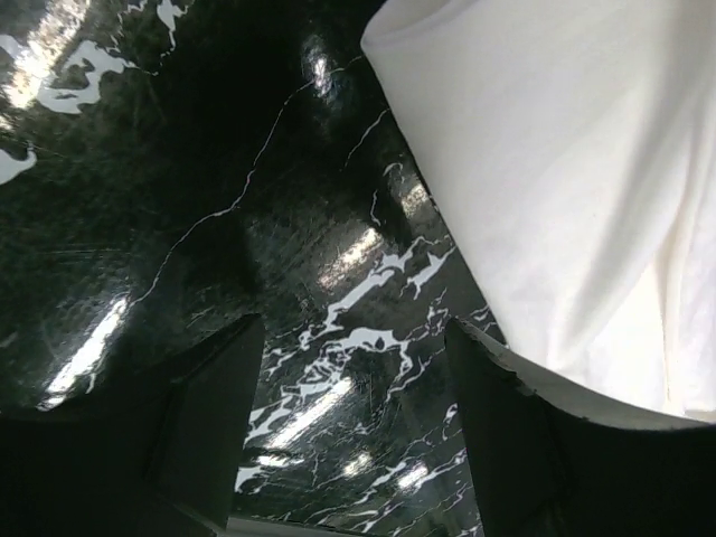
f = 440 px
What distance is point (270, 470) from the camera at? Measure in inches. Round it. Maybe 9 inches.
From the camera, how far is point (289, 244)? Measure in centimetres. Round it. 14 centimetres, roughly.
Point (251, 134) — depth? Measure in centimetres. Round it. I'd estimate 12 centimetres.
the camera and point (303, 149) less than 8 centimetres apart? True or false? false
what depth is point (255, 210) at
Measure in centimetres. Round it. Its depth is about 13 centimetres.
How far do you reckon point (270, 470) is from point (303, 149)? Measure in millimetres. Best guess: 181 millimetres.
